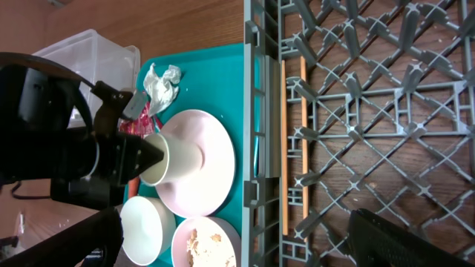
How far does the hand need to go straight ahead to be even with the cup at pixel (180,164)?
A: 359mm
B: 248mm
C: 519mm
B: 248mm
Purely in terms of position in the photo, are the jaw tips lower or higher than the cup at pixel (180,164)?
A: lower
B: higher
A: lower
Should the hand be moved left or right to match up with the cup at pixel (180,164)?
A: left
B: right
A: left
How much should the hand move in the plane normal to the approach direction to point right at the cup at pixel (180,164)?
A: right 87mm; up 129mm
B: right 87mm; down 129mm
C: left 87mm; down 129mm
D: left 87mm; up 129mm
C: left 87mm; down 129mm
